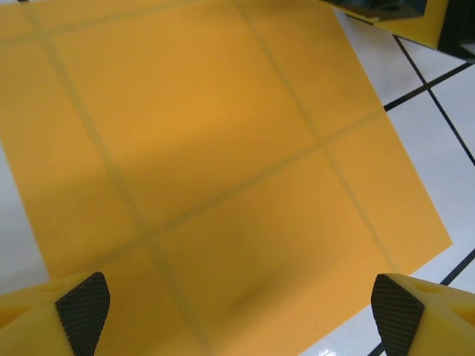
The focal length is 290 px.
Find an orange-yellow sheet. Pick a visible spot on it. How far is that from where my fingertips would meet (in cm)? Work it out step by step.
Where the fingertips would meet: pixel (240, 286), depth ≈ 9.4 cm
Orange-yellow sheet: pixel (205, 151), depth ≈ 13.6 cm
Forward = object depth - fingertip depth = 13.6 - 9.4 = 4.2 cm
Right of the fingertips ≈ -1.6 cm
Down from the fingertips ≈ -4.7 cm
Straight-line distance = √(forward² + right² + down²) = √(4.2² + (-1.6)² + (-4.7)²) = 6.5 cm
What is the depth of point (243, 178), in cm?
13.9
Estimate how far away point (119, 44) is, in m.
0.136
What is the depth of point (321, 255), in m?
0.141
